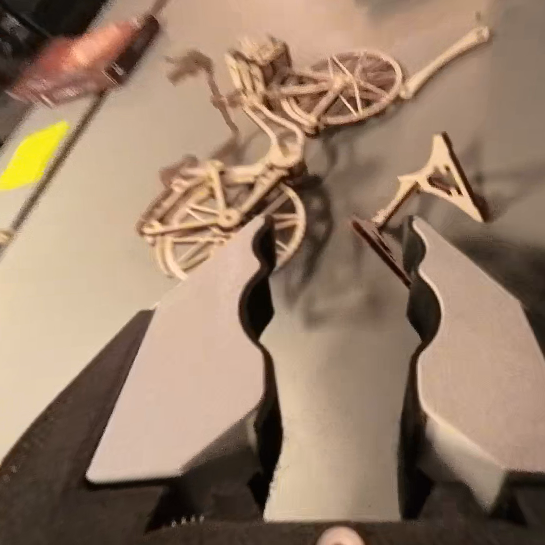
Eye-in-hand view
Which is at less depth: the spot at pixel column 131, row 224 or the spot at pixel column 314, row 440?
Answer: the spot at pixel column 314, row 440
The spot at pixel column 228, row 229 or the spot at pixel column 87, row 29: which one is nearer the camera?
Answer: the spot at pixel column 228, row 229
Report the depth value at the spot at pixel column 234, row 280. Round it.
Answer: around 0.10 m
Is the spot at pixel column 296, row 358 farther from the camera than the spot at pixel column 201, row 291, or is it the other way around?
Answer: the spot at pixel column 296, row 358
